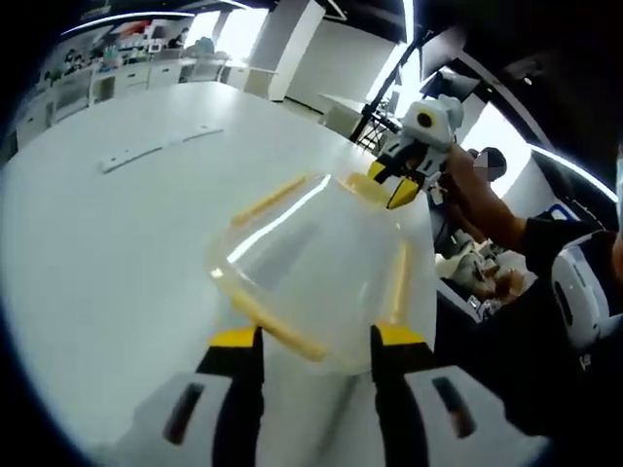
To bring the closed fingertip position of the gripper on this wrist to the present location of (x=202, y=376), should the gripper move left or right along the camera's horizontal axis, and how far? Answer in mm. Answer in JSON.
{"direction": "left", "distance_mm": 39}

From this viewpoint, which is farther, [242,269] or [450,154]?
[450,154]

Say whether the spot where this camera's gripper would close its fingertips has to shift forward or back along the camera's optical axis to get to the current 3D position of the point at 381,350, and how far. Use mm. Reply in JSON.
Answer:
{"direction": "back", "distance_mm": 48}

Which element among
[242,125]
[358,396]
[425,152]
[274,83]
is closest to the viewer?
[358,396]

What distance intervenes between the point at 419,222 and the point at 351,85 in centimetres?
464.1

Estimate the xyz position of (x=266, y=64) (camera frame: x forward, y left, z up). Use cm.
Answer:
(306.6, 101.3, 346.9)

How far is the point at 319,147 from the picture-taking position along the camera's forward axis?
0.556 metres

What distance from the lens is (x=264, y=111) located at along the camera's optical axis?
2.068 feet

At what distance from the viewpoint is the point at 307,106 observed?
428.1cm

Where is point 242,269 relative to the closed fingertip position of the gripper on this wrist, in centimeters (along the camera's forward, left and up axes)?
(8.8, 7.7, 1.1)

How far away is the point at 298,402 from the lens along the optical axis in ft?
0.447

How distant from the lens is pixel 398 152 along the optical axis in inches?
10.52

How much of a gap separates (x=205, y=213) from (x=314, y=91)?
5.039 m

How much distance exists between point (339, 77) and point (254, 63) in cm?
193.1

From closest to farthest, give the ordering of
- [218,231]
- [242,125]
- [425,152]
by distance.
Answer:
1. [218,231]
2. [425,152]
3. [242,125]

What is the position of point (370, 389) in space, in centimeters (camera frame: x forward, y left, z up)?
(16.5, -5.9, -16.7)

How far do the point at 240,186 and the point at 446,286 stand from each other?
0.588 meters

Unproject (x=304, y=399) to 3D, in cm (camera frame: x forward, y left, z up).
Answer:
(14.0, 1.0, -15.1)

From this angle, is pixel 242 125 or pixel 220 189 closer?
pixel 220 189

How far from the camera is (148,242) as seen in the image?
6.84 inches

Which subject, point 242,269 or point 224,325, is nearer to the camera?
point 224,325

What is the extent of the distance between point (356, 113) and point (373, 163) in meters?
1.989

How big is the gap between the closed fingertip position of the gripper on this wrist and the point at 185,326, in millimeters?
121

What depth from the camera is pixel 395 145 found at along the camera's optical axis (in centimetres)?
27.5

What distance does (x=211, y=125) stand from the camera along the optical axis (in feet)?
1.344

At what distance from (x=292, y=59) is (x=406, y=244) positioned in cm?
469.8

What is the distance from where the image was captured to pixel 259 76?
8.725 ft
